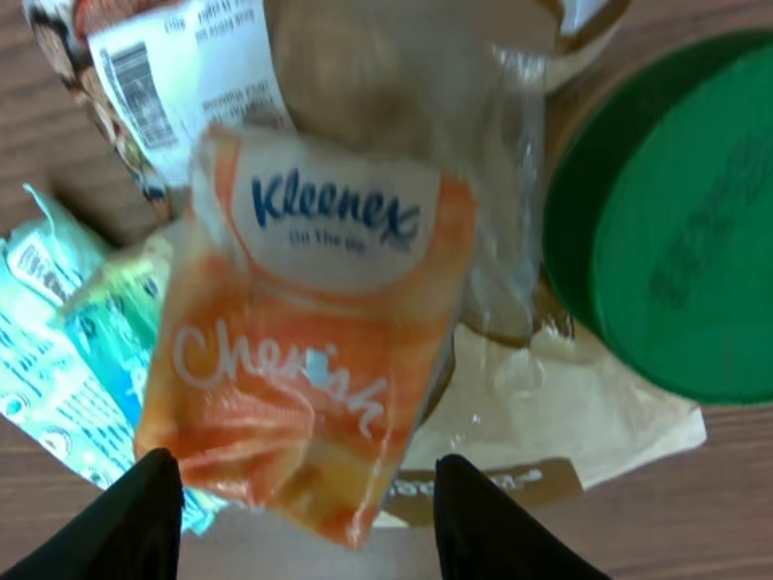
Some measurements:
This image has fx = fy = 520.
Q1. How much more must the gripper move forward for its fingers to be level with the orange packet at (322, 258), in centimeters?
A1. 1.1

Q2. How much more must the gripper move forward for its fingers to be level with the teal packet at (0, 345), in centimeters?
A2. 7.7

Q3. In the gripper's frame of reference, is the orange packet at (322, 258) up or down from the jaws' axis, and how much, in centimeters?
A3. 3.9 up

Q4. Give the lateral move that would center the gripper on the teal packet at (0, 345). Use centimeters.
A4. 10.7 left

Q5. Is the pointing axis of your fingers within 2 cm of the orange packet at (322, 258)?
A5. No

